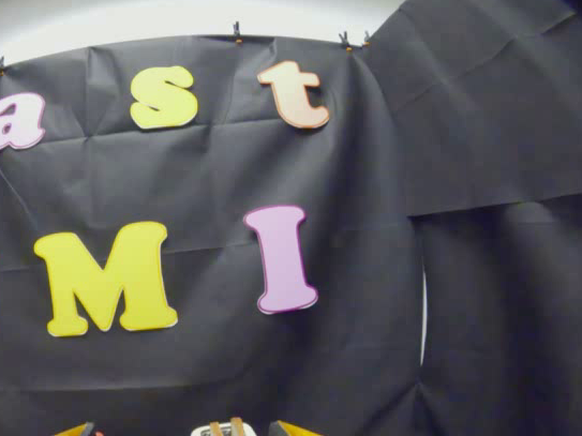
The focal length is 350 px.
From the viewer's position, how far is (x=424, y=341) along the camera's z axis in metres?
0.91

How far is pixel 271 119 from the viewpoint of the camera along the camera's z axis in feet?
3.31

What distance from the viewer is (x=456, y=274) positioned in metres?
0.85

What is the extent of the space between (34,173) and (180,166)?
0.41m

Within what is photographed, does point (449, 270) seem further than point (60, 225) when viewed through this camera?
Yes

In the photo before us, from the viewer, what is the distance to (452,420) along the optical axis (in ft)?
2.35

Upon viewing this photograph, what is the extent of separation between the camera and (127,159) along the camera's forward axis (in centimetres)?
84.8

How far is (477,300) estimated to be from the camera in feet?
2.54

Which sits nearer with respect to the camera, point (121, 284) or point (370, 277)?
point (121, 284)

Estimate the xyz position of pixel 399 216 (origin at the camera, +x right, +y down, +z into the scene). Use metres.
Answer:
(0.323, -0.016, 0.988)

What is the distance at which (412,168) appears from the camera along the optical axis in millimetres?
1000

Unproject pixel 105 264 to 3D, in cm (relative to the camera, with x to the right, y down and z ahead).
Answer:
(-45.9, 12.3, 76.6)

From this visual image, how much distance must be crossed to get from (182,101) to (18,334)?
896mm

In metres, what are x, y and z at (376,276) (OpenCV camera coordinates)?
(0.247, 0.175, 0.942)

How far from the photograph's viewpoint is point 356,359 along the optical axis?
0.89m

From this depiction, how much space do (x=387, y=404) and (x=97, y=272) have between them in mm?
930

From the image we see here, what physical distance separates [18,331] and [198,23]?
4.358 ft

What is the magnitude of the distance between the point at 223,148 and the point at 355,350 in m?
0.74

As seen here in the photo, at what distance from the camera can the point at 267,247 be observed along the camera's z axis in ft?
2.95

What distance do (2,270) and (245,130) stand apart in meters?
0.81

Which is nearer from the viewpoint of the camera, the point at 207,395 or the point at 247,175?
the point at 207,395
